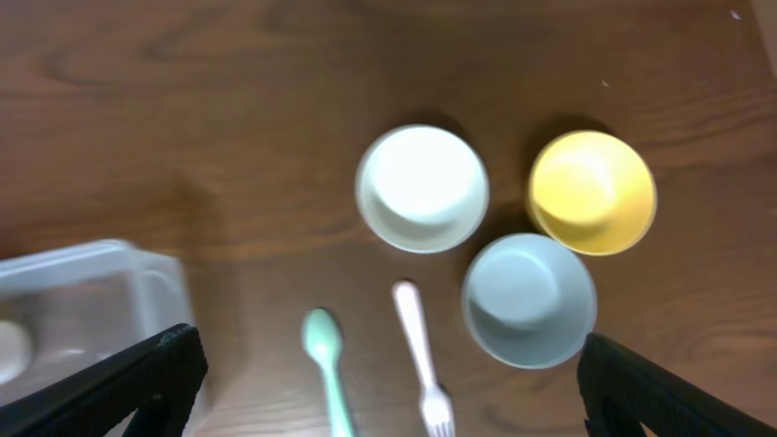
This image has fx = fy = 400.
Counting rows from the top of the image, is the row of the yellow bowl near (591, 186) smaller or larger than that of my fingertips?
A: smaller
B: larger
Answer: A
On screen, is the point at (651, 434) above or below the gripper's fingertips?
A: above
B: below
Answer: B
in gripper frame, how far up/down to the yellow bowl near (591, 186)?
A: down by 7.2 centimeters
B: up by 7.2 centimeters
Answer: A
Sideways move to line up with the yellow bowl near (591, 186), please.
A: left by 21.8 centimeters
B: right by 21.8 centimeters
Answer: B
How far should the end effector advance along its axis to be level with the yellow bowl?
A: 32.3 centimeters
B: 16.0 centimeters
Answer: A
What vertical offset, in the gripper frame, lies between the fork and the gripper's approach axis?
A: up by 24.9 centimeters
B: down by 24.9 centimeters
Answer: B
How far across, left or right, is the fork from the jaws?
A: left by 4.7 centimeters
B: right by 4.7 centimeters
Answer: B
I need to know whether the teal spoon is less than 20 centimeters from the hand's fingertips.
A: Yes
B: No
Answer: B
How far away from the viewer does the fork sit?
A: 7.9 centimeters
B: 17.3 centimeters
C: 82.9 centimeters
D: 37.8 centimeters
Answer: D
